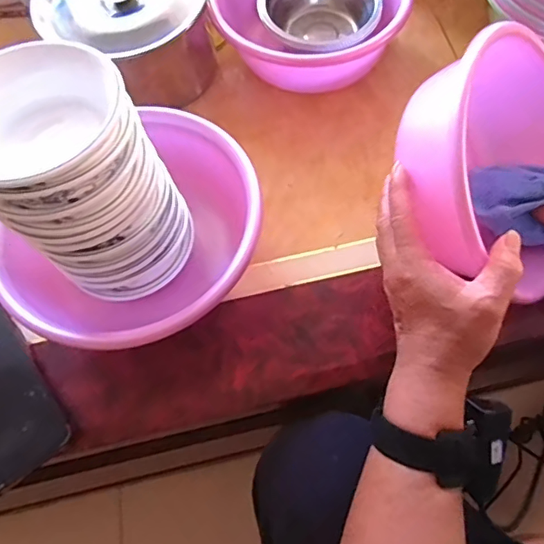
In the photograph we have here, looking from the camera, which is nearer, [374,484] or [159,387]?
[374,484]

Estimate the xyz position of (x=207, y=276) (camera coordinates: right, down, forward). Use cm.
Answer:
(-5.8, 0.3, 49.7)

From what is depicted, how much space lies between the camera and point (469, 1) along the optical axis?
0.643 metres

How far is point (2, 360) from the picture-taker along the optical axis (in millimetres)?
495

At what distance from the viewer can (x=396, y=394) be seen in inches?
14.37

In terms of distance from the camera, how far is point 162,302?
1.617 ft

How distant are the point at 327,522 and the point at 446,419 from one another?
14.8 cm

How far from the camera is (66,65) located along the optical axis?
14.42 inches

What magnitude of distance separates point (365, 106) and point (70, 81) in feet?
1.102

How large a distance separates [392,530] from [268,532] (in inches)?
5.73

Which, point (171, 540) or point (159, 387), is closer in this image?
point (159, 387)

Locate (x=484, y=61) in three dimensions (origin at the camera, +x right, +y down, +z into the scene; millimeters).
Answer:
(203, -201, 462)

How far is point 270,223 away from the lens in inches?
20.94

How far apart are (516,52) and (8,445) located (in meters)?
0.553

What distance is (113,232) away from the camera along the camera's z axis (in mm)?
393

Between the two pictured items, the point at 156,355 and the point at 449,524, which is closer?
the point at 449,524

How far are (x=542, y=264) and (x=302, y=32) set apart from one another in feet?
1.377

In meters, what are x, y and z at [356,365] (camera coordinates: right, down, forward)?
(0.076, 0.082, 0.461)

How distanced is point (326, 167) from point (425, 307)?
9.90 inches

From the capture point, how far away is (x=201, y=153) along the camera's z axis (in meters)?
0.485

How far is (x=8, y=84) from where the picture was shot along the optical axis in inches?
14.13

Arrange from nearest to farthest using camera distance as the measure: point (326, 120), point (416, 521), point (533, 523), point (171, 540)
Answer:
point (416, 521) → point (326, 120) → point (533, 523) → point (171, 540)

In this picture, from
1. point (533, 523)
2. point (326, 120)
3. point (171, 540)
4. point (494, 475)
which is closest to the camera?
point (494, 475)
